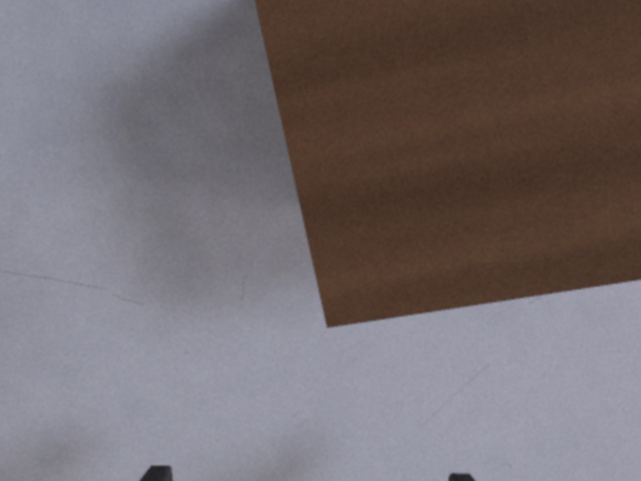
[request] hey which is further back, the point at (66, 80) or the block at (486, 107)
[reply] The point at (66, 80) is the more distant one.
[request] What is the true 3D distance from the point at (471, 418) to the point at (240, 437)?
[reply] roughly 51 millimetres
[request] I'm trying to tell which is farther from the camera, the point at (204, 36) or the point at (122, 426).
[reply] That would be the point at (122, 426).
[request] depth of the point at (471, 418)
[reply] 132 millimetres.
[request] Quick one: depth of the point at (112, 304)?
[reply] Its depth is about 122 millimetres.
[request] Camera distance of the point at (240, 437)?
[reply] The camera is 135 millimetres from the point at (240, 437).
